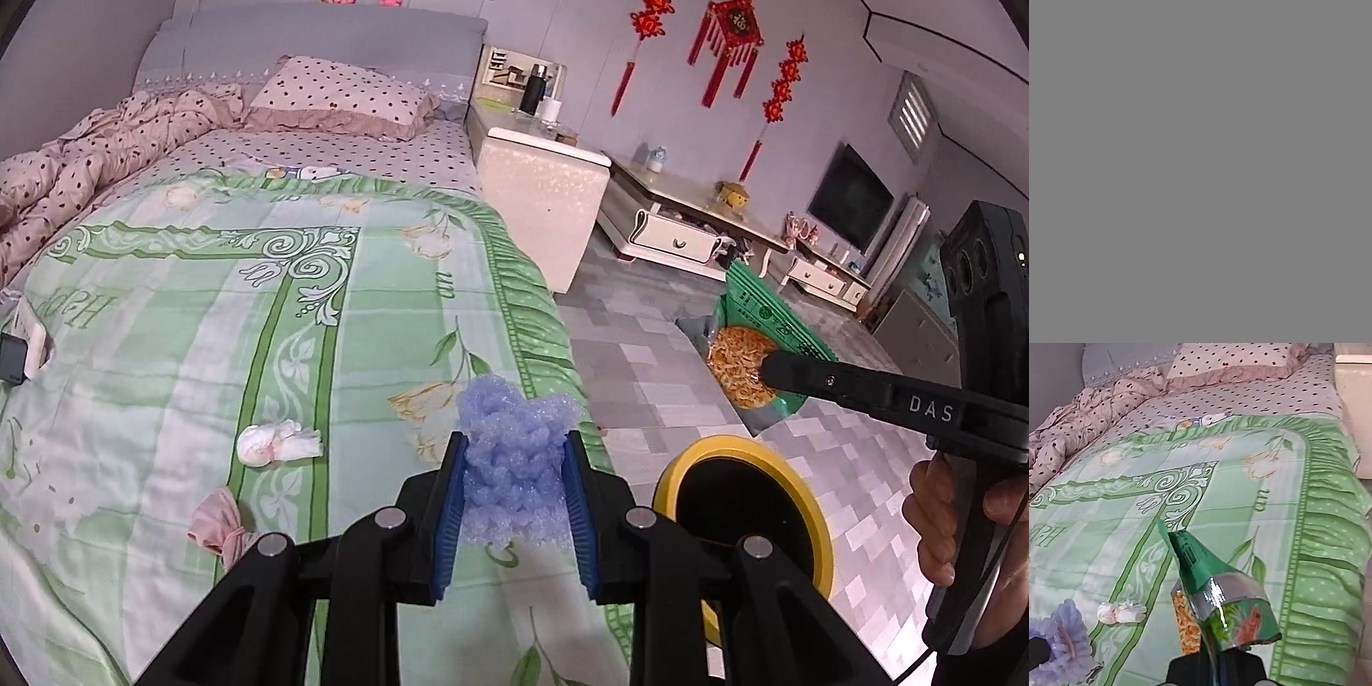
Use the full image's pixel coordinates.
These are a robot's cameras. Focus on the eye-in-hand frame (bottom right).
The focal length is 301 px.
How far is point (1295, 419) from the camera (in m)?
0.813
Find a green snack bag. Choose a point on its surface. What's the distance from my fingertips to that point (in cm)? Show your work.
Where the fingertips would meet: pixel (1213, 640), depth ~ 12.9 cm
Green snack bag: pixel (1226, 602), depth ~ 10.9 cm
Ahead = object depth - fingertip depth = 10.9 - 12.9 = -2.0 cm
Right of the fingertips ~ 0.5 cm
Down from the fingertips ~ -2.0 cm
Distance = sqrt(ahead**2 + right**2 + down**2) = sqrt((-2.0)**2 + 0.5**2 + (-2.0)**2) = 2.9 cm
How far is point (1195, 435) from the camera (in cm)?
90.6
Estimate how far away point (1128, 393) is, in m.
1.573
